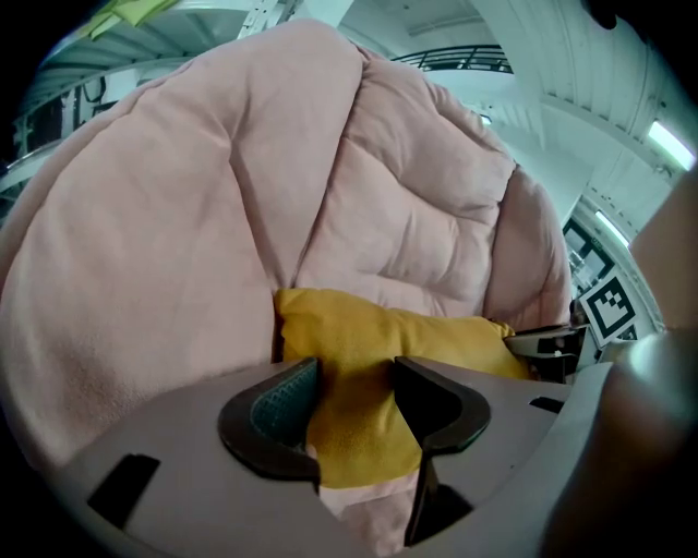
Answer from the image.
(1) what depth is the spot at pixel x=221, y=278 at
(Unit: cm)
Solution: 7.5 centimeters
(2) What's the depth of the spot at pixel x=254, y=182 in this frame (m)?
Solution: 0.102 meters
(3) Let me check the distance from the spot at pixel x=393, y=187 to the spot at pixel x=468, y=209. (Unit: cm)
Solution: 15.7 centimeters
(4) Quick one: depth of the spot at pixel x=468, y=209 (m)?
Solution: 0.248 meters
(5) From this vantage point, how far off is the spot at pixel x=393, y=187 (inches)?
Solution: 8.2 inches
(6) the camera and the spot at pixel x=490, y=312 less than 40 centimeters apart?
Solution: yes
